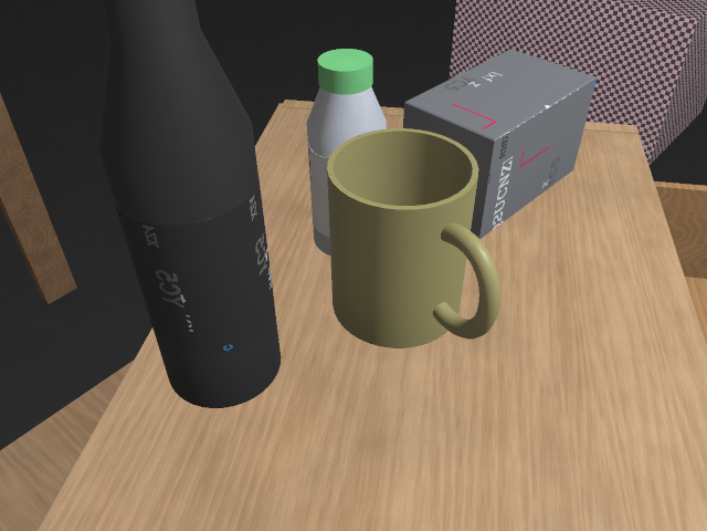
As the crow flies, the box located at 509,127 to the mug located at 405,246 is 128 mm.
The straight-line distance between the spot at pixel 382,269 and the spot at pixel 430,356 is 63 mm.
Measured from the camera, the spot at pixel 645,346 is 350 mm away.
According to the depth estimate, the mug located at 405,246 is 303 mm from the camera.
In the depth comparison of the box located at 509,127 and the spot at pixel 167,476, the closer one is the spot at pixel 167,476.
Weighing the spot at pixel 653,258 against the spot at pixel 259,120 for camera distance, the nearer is the spot at pixel 653,258.
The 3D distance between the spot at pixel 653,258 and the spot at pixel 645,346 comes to 81 mm.
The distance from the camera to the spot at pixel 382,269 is 315 mm.
